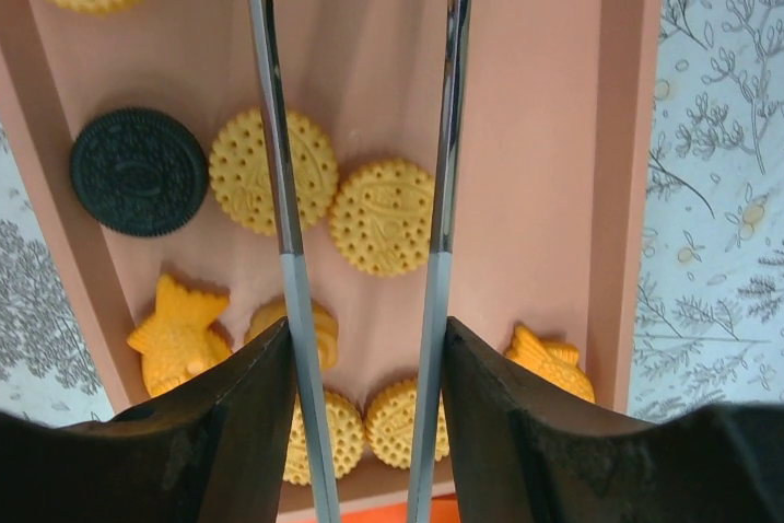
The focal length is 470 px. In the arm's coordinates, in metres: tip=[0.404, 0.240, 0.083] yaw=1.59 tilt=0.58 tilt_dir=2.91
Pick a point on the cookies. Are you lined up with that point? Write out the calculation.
Cookies: pixel (382, 217)
Going straight down, the gripper lands at: (348, 269)
Gap right in the picture ≈ 0.013 m
Gap up in the picture ≈ 0.025 m
Picture right, in the arm's axes = (cos(yaw), sin(yaw)) = (cos(1.59), sin(1.59)) = (-0.019, 1.000)
Picture up, in the arm's axes = (-sin(yaw), cos(yaw)) = (-1.000, -0.019)
Move = gap right · picture right + gap up · picture up = 0.013 · (-0.019, 1.000) + 0.025 · (-1.000, -0.019) = (-0.025, 0.013) m
Goal = tip + move = (0.404, 0.240) + (-0.025, 0.013) = (0.379, 0.253) m
Length of the move = √((-0.025)² + 0.013²) = 0.028 m
Lined up (within 0.02 m)? 0.028 ≥ 0.02, so no
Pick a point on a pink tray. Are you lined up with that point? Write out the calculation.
Pink tray: pixel (625, 164)
Going straight down, the gripper lands at: (348, 269)
Gap right in the picture ≈ 0.114 m
Gap up in the picture ≈ 0.043 m
Picture right, in the arm's axes = (cos(yaw), sin(yaw)) = (cos(1.59), sin(1.59)) = (-0.019, 1.000)
Picture up, in the arm's axes = (-sin(yaw), cos(yaw)) = (-1.000, -0.019)
Move = gap right · picture right + gap up · picture up = 0.114 · (-0.019, 1.000) + 0.043 · (-1.000, -0.019) = (-0.045, 0.113) m
Goal = tip + move = (0.404, 0.240) + (-0.045, 0.113) = (0.359, 0.353) m
Length of the move = √((-0.045)² + 0.113²) = 0.122 m
Lined up (within 0.02 m)? 0.122 ≥ 0.02, so no
